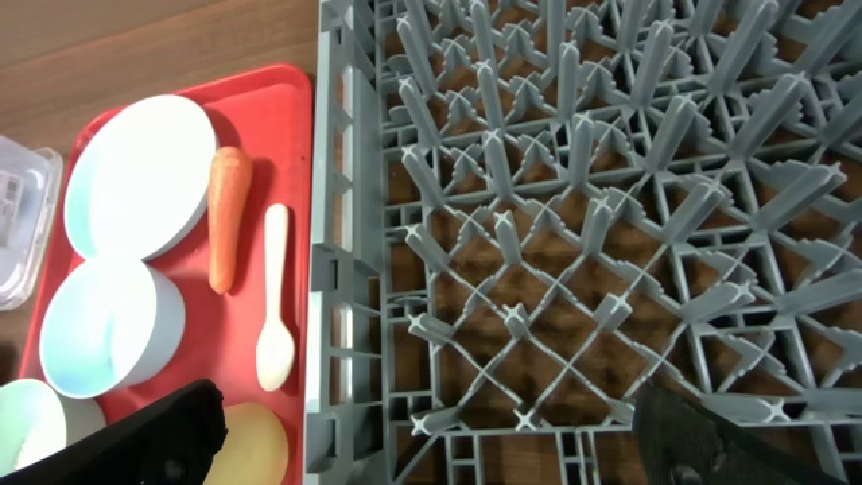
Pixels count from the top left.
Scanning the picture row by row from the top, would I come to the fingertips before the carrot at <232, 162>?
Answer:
No.
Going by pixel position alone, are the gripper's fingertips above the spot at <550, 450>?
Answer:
Yes.
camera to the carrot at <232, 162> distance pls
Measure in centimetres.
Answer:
Depth: 38.4 centimeters.
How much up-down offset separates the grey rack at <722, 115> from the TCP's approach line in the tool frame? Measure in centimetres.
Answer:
I'd say 2.6 centimeters up.
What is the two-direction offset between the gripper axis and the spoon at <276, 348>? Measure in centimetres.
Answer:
Move 11.9 centimeters to the left and 14.8 centimeters down.
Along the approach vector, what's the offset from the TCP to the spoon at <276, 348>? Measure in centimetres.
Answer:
Around 20.5 centimeters to go.
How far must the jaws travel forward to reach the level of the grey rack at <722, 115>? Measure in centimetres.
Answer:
That'd be 24.1 centimeters.
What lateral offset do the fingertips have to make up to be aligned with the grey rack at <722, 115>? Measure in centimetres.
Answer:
20.5 centimeters to the right, approximately.
